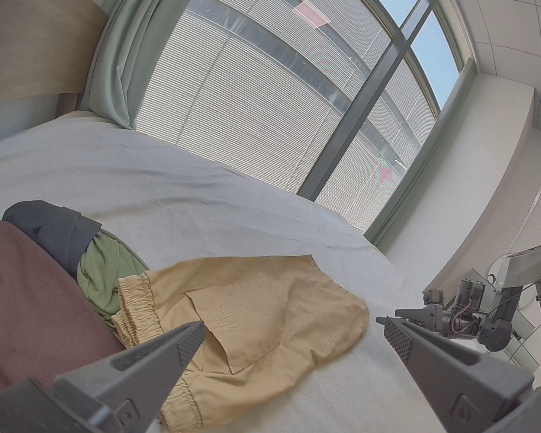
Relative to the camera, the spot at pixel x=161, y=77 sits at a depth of 82 centimeters.
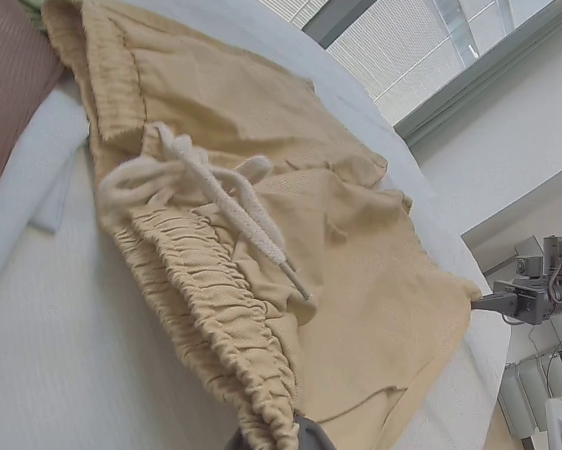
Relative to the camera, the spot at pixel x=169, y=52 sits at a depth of 20 centimeters.
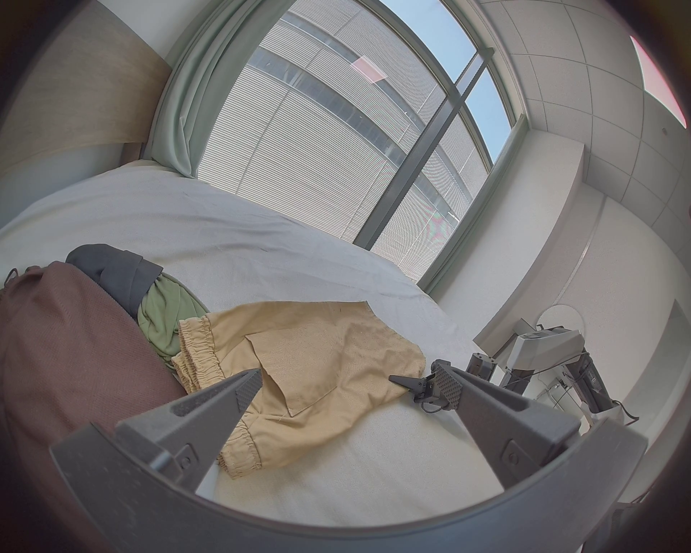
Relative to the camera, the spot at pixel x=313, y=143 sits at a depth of 100 centimeters.
